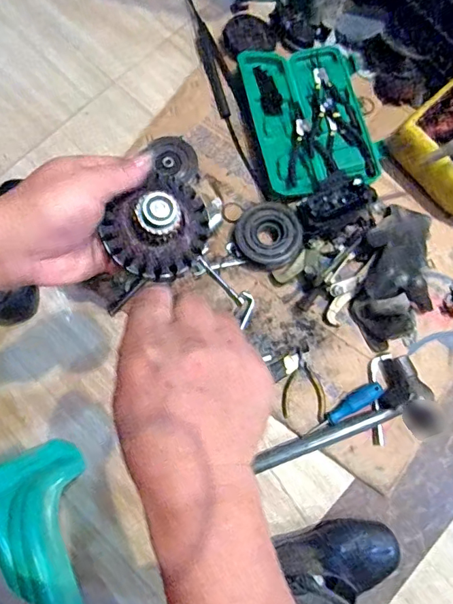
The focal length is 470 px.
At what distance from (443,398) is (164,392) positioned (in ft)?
2.251

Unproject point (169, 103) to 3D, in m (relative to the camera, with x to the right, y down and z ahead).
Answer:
(-0.110, -0.381, 0.906)

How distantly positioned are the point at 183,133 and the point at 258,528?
0.788 metres

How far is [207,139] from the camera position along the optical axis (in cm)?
88.2

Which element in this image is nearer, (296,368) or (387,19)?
(296,368)

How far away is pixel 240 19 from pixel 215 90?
6.79 inches

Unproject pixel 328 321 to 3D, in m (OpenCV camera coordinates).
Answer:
(0.172, 0.033, 0.791)

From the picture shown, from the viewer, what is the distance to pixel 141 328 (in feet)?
0.776

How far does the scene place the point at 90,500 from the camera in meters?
0.735

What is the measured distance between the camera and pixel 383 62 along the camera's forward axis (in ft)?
3.051

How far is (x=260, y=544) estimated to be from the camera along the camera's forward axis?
0.756 feet

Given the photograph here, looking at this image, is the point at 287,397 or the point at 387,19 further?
the point at 387,19

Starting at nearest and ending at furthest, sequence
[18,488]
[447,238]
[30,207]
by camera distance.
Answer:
1. [30,207]
2. [18,488]
3. [447,238]

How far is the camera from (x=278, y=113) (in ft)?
2.863

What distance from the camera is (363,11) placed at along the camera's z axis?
93.0cm

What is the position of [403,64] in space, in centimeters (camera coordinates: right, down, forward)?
(33.4, -44.6, 88.9)

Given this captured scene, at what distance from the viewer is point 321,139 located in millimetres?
859

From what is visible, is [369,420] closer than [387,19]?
Yes

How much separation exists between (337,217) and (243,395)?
600 mm

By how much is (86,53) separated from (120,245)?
2.527 feet

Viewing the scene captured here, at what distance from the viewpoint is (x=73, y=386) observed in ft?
2.493

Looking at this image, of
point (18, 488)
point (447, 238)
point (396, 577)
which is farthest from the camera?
point (447, 238)

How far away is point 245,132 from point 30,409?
621 millimetres
